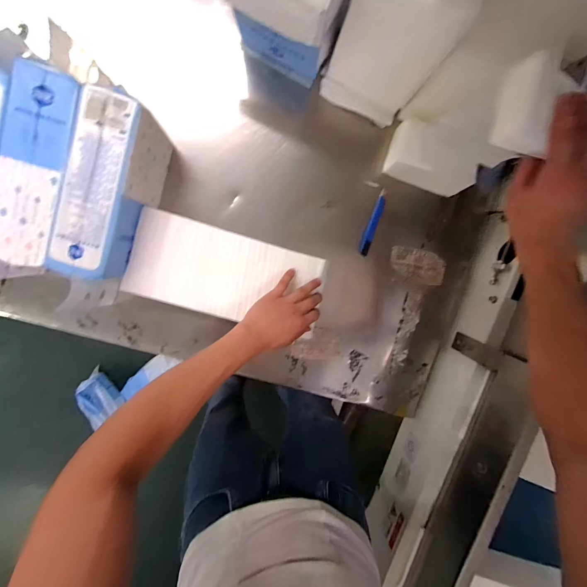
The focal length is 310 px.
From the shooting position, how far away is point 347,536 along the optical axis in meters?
0.46

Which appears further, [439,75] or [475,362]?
[475,362]

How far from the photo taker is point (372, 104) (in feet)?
1.92

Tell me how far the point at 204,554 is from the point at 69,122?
654 millimetres

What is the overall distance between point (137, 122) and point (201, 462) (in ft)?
2.08

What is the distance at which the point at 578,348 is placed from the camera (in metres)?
0.34

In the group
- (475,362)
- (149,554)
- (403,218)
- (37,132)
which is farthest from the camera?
(403,218)

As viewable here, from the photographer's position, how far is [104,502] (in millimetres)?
286

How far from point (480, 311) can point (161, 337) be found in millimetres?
680

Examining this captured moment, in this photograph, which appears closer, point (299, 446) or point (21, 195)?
point (21, 195)

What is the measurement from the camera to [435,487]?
2.118 feet

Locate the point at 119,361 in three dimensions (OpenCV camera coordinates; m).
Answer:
(-1.065, 0.414, 1.880)

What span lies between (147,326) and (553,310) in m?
0.67

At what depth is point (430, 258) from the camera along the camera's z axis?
26.71 inches

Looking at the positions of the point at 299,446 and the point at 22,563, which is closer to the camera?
the point at 22,563

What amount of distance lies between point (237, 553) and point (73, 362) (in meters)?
1.74

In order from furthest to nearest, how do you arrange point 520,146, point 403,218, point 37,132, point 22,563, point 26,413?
point 26,413 → point 403,218 → point 37,132 → point 520,146 → point 22,563

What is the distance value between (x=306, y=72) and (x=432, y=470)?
833mm

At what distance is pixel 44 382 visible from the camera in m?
1.62

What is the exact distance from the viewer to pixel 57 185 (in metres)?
0.46

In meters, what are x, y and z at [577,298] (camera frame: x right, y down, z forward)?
(0.323, 0.006, 0.350)

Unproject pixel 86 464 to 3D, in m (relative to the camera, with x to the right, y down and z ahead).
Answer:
(-0.203, 0.168, 0.302)

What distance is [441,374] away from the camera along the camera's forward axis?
695mm
